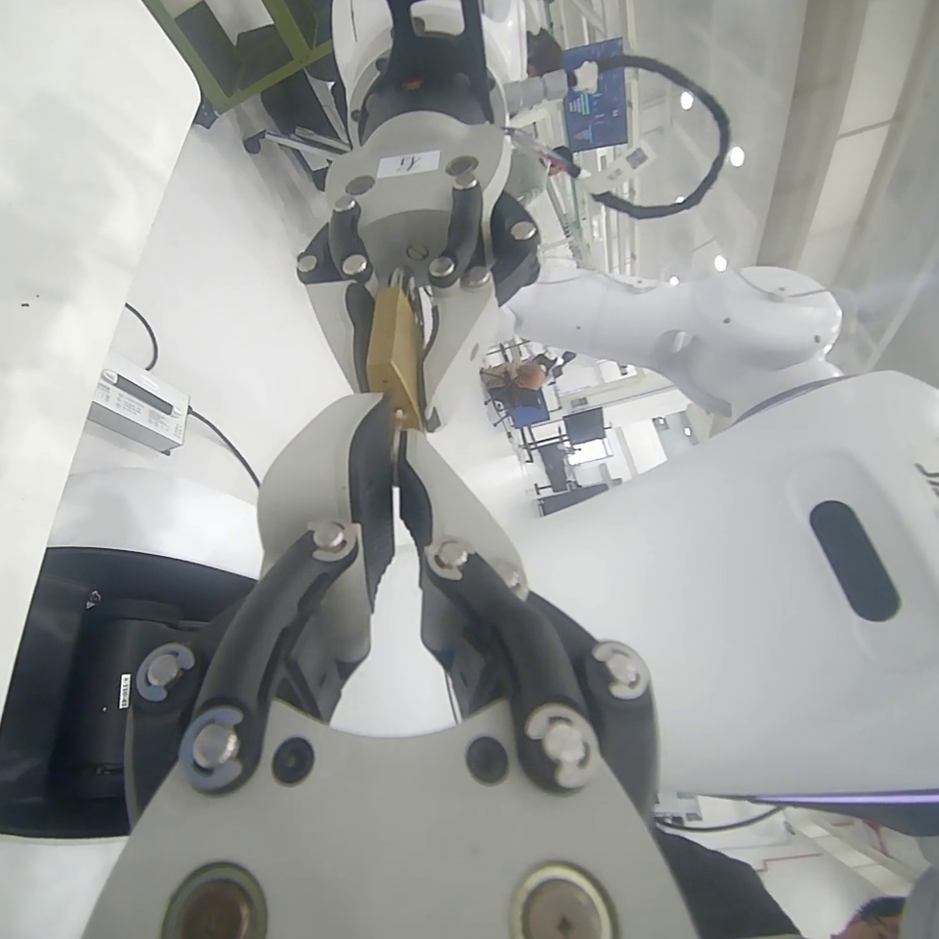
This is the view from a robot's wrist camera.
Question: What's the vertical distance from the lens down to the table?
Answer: 26.3cm

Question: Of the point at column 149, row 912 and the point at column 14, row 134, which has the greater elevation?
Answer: The point at column 149, row 912

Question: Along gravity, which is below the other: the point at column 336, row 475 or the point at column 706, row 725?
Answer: The point at column 336, row 475

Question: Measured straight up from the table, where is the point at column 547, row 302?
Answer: 27.6cm

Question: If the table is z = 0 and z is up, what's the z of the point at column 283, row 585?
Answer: 20.9cm

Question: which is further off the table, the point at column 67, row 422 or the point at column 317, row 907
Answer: The point at column 317, row 907

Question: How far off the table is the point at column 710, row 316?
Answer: 41.2cm

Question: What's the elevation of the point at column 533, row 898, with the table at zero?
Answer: 24.7cm

